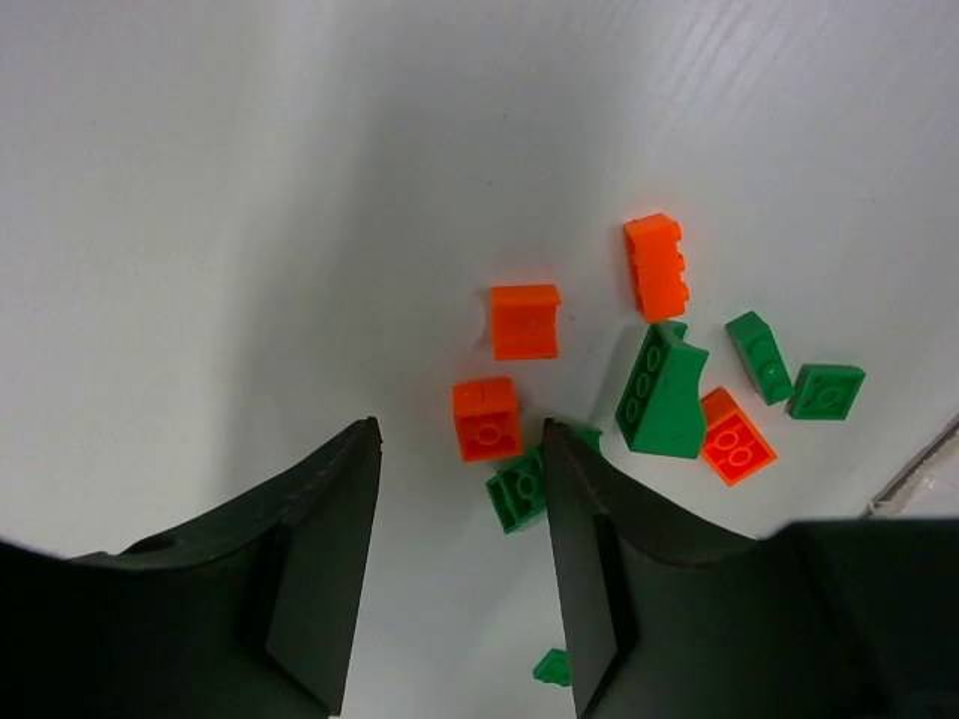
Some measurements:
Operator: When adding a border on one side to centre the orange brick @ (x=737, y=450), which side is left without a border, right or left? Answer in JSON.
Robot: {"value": "left"}
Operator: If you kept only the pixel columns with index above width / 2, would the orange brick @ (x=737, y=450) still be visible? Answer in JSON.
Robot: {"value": "yes"}
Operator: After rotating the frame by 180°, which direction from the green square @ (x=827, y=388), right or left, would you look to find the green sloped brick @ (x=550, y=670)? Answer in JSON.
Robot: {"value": "right"}
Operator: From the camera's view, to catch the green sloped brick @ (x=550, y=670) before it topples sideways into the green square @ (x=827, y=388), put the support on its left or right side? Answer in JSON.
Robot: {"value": "right"}
